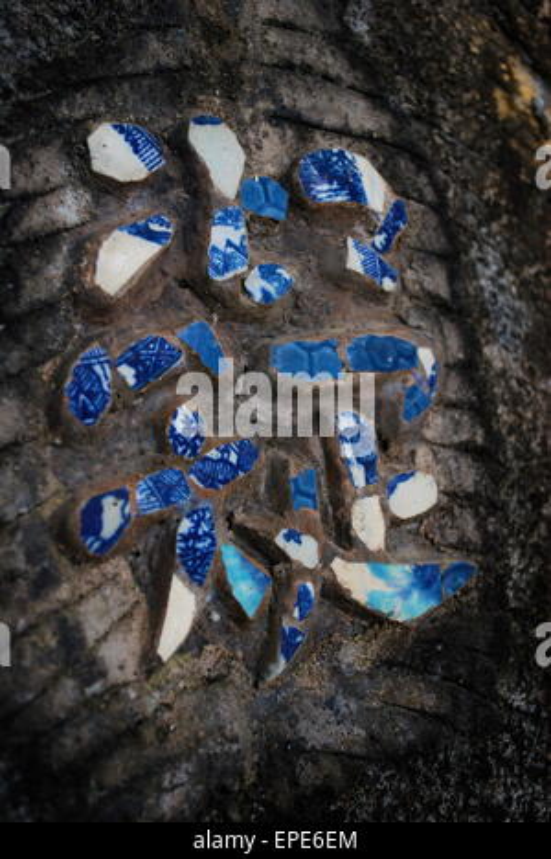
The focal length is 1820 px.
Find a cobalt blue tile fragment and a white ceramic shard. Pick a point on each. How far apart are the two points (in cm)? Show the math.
Cobalt blue tile fragment: at (90, 386), depth ≈ 79.4 cm
White ceramic shard: at (177, 619), depth ≈ 80.5 cm
Difference in the image plane ≈ 10.9 cm
Depth difference = 80.5 - 79.4 = 1.1 cm
Distance = sqrt(difference in the image plane^2 + depth difference^2) = sqrt(10.9^2 + 1.1^2) = 11.0 cm
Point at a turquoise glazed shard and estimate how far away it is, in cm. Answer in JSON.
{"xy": [245, 580], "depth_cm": 82.0}
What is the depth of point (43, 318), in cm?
79.5
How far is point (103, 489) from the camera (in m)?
0.790
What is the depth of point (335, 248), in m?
0.876
